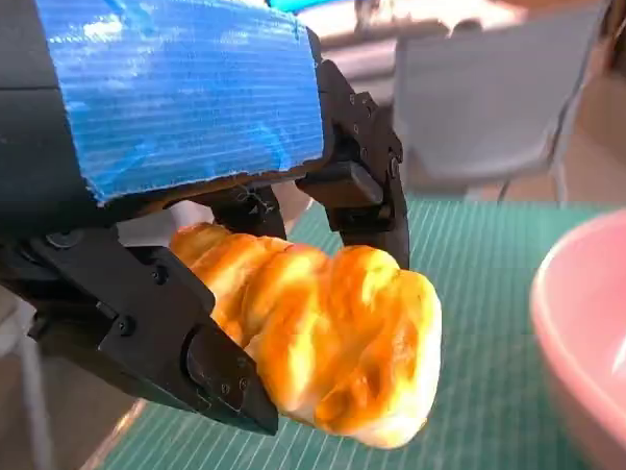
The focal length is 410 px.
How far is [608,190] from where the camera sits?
161.9 centimetres

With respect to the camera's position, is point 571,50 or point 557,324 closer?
point 557,324

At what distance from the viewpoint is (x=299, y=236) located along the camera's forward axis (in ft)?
1.506

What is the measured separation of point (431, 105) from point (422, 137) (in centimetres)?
8.5

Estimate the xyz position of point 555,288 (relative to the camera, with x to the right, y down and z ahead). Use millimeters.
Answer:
(132, 29, 219)

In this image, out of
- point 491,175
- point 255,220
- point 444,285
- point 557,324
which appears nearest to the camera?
point 255,220

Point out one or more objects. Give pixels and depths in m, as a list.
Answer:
- golden twisted bread (321, 340): 0.109 m

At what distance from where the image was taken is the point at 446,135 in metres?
1.006

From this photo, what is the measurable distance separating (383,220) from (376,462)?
0.173m

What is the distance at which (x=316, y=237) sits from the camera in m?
0.453

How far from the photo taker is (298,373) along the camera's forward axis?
103 millimetres

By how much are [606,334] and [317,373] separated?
9.08 inches

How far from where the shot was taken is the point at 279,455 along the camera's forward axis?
25.0cm

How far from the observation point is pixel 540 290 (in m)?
0.206

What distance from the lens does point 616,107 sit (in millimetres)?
2275

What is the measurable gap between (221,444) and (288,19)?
26.1cm

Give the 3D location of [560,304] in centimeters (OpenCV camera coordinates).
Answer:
(13.8, 3.9, 22.3)

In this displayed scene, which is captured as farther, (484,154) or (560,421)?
(484,154)
